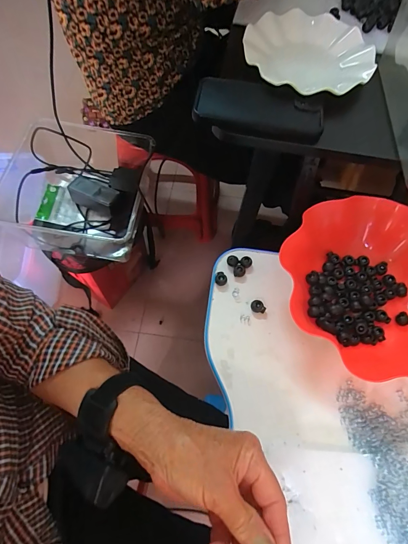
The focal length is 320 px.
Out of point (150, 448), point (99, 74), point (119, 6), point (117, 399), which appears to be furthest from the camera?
point (99, 74)

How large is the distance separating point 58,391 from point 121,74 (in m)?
0.64

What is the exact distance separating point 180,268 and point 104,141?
46.2 centimetres

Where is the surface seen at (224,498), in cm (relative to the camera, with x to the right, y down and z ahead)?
(1.5, 16.7, 23.9)

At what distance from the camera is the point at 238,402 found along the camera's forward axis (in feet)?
1.18

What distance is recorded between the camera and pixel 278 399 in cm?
36.5

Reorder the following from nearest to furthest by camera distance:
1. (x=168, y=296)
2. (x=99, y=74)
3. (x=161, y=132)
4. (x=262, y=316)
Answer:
(x=262, y=316)
(x=99, y=74)
(x=161, y=132)
(x=168, y=296)

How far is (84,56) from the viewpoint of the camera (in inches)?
26.27

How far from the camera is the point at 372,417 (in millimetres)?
357

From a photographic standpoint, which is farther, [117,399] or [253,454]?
[117,399]

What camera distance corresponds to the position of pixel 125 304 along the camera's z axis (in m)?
1.10

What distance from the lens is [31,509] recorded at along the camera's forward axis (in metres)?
0.33

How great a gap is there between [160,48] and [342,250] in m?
0.54

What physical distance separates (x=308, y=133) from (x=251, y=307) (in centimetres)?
22.8

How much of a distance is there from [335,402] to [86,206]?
0.72 metres

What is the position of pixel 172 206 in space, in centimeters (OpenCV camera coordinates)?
(-12.6, -25.9, 127.5)

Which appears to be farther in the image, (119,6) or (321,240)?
(119,6)

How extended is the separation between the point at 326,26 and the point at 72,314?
0.54m

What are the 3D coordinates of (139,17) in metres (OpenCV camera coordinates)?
(-0.120, -0.470, 0.595)

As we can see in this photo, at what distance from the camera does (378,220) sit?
1.409 ft

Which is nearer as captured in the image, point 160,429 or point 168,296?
point 160,429

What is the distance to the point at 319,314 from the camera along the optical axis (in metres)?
0.39

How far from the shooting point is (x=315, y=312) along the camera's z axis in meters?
0.39
